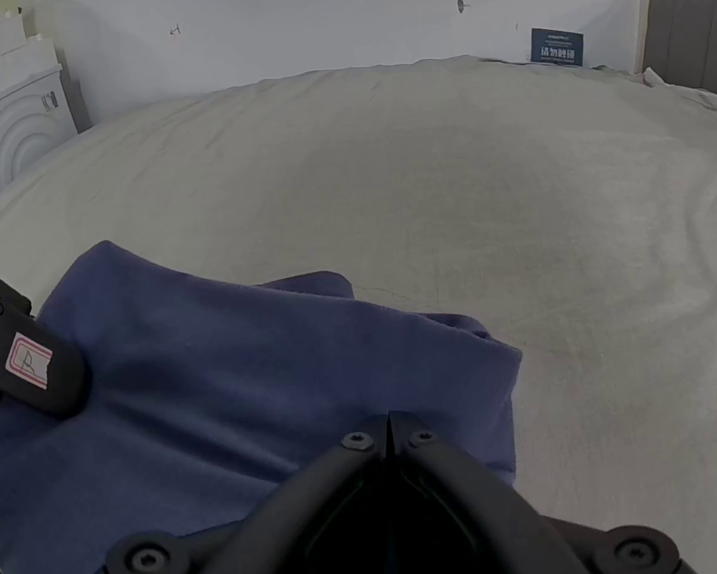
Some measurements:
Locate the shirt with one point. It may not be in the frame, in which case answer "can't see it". [250, 366]
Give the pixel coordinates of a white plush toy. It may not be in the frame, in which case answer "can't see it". can't see it
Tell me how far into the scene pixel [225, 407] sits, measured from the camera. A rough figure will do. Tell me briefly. 6 inches or so.
